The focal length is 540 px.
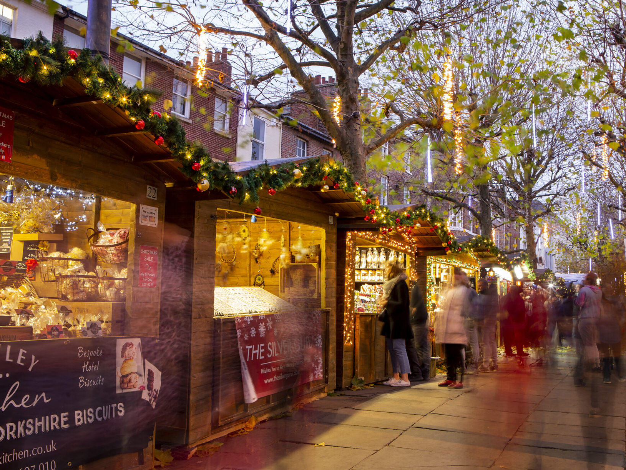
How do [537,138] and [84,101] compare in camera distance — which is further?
[537,138]

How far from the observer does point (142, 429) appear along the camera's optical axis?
4.58 meters

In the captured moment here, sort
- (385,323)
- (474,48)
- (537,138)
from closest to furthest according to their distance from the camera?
(385,323) → (474,48) → (537,138)

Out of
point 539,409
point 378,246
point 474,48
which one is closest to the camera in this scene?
point 539,409

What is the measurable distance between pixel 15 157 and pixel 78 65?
89cm

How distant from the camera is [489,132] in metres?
16.4

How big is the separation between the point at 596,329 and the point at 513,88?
8.01 m

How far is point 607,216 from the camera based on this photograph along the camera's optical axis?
131ft

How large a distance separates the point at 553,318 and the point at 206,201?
984 centimetres

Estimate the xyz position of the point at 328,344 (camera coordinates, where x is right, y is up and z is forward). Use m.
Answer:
(0.23, -1.63, 8.00)

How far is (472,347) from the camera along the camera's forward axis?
36.8ft

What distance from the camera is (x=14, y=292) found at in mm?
4472

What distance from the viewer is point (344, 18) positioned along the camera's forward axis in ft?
35.1

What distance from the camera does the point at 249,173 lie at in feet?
18.3

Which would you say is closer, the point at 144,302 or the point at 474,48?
the point at 144,302

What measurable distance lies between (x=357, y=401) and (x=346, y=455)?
2.55 meters

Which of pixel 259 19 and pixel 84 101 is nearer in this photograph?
pixel 84 101

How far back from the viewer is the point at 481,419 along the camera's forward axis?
21.4 ft

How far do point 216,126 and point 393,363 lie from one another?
1289 cm

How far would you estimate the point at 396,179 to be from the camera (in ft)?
96.0

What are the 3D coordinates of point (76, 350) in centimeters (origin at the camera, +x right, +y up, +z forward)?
(-173, -85, 402)

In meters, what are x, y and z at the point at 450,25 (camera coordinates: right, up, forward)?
(2.97, 4.50, 11.53)

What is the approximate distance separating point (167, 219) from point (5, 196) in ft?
4.61
